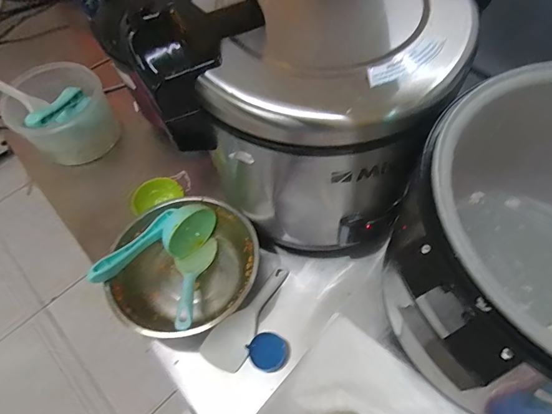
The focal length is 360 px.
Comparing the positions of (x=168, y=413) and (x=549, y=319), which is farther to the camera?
(x=168, y=413)

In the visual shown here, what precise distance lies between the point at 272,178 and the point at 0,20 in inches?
40.06

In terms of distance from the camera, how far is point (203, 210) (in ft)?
2.097

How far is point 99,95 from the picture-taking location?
28.48 inches

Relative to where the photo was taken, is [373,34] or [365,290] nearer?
[365,290]

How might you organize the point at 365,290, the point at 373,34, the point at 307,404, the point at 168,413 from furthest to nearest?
the point at 168,413, the point at 373,34, the point at 365,290, the point at 307,404

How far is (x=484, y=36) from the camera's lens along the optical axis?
0.722 meters

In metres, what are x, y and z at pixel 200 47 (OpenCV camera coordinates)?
(-0.078, -0.169, 0.391)

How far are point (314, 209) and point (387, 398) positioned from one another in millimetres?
384

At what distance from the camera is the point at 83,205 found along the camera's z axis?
3.298ft

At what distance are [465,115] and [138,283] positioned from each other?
568 mm

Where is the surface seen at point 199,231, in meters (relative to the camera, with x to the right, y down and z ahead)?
(-0.134, 0.044, 0.659)

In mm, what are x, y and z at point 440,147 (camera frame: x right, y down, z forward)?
(163, -59, 345)

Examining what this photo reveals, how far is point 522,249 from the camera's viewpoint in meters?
0.502

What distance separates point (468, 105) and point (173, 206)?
478 millimetres

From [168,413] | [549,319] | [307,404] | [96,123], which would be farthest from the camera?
[168,413]

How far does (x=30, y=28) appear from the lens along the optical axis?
107.0cm

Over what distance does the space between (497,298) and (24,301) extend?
1.850 m

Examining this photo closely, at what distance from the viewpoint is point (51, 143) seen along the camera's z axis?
2.400 feet

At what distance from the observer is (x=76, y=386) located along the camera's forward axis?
57.87 inches

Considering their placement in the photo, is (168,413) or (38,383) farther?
(38,383)

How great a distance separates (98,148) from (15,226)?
124.7 centimetres

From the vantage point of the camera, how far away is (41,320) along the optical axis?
1538 millimetres
